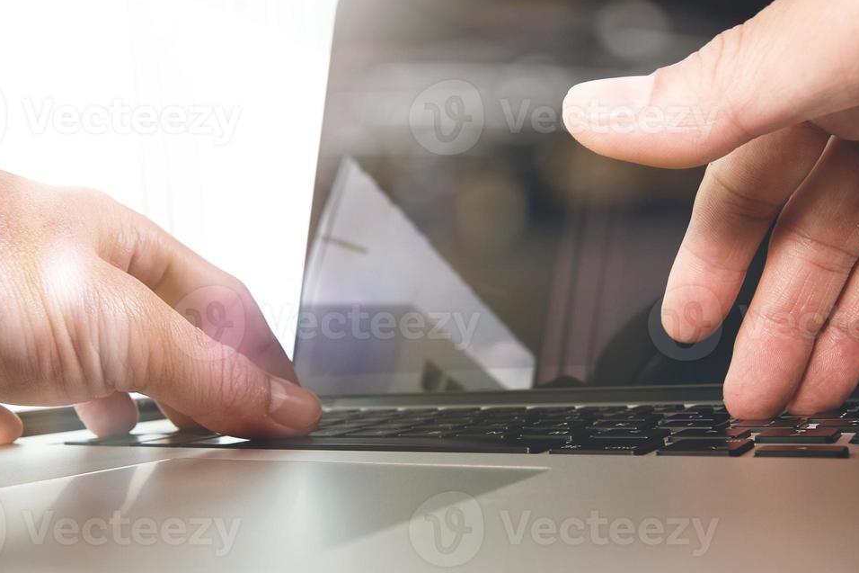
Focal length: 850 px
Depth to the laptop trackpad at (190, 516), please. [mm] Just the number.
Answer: 164
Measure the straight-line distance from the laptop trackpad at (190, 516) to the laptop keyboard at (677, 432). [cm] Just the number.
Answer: 12.6
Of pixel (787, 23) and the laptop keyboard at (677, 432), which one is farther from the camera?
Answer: laptop keyboard at (677, 432)
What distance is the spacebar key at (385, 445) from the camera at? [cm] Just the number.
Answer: 23.4
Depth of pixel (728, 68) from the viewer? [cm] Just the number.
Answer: 19.7
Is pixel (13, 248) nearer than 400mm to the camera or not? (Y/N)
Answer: Y
